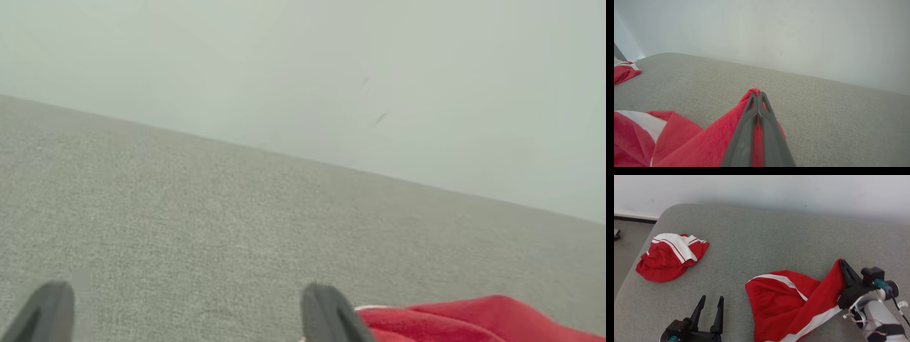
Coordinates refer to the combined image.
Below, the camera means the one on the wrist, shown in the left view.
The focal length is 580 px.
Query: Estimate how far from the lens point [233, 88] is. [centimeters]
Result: 63.3 centimeters
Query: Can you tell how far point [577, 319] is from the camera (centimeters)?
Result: 35.2 centimeters
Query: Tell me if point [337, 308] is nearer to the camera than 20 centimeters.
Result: yes
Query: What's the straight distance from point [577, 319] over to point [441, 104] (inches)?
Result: 14.6 inches
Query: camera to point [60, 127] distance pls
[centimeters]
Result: 38.4 centimeters
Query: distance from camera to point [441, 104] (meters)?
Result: 0.691 meters
